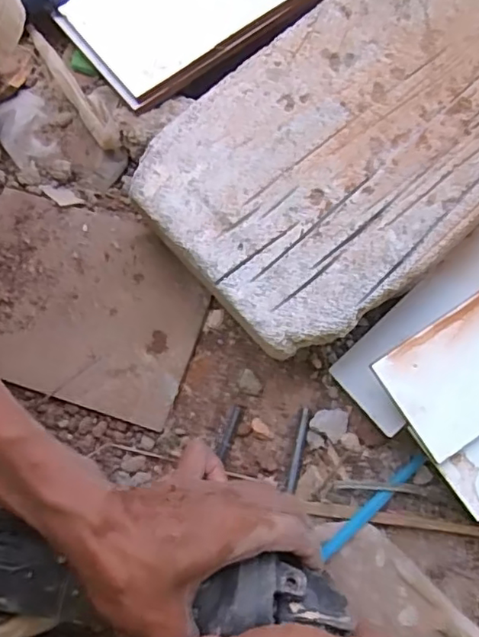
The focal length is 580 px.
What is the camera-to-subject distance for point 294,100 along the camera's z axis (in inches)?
15.27

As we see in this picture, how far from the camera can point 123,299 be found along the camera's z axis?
1.540ft

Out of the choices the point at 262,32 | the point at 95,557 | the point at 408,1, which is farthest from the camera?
the point at 262,32

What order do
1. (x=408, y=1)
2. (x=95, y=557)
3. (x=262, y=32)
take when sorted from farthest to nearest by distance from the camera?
(x=262, y=32) > (x=408, y=1) > (x=95, y=557)

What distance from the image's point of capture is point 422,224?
365mm

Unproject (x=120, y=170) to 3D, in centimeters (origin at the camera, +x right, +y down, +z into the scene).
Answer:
(-10.2, -13.1, 48.7)

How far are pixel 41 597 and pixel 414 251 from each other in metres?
0.293

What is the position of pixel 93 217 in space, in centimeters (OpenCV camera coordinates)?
(-12.3, -9.0, 48.7)

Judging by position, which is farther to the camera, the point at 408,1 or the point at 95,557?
the point at 408,1

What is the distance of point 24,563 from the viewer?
1.130 feet

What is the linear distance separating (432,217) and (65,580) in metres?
0.303

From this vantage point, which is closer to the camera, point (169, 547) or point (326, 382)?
point (169, 547)

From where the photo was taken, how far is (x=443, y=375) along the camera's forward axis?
37.3cm

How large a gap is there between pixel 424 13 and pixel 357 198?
6.12 inches

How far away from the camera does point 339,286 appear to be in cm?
36.4

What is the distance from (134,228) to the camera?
1.592ft

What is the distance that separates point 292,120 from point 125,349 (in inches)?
8.53

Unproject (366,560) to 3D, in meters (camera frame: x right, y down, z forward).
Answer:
(0.088, 0.160, 0.421)

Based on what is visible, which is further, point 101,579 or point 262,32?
point 262,32

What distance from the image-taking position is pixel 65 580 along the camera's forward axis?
1.131 feet

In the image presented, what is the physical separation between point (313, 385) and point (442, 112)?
22.2 centimetres

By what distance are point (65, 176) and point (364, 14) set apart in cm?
28.0

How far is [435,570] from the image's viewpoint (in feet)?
1.434
